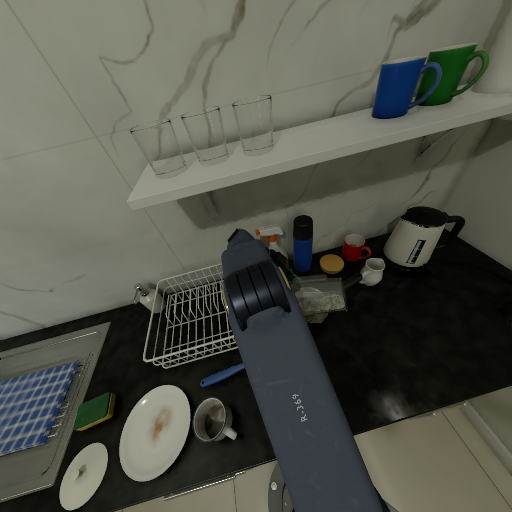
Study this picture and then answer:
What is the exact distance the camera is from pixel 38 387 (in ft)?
2.260

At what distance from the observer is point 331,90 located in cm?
49.8

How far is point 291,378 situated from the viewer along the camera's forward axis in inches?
7.52

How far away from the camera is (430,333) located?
0.606 m

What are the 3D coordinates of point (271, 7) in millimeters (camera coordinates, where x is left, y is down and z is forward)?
(-31, -498, 384)

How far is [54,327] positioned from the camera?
863 mm

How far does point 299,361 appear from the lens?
0.634ft

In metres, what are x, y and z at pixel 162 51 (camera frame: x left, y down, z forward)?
(0.192, -0.419, 0.392)

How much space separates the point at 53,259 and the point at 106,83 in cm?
58.7

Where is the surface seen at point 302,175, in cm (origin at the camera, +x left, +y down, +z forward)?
(-15.5, -26.9, 64.0)

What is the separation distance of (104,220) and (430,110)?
0.922m

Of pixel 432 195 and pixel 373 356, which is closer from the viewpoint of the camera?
pixel 373 356

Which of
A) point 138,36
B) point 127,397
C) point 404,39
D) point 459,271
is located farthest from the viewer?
point 459,271

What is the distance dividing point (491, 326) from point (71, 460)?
4.239 ft

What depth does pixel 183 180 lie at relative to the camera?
1.281 feet

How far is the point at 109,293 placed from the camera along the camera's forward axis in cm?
81.5

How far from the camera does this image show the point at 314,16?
0.404m

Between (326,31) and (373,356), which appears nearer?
(326,31)

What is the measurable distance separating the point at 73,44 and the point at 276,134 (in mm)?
434

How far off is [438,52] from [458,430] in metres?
1.638

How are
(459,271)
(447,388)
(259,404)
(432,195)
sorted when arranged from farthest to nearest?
(432,195), (459,271), (447,388), (259,404)

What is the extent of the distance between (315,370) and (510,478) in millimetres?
1604

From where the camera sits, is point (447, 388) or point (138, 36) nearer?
point (138, 36)
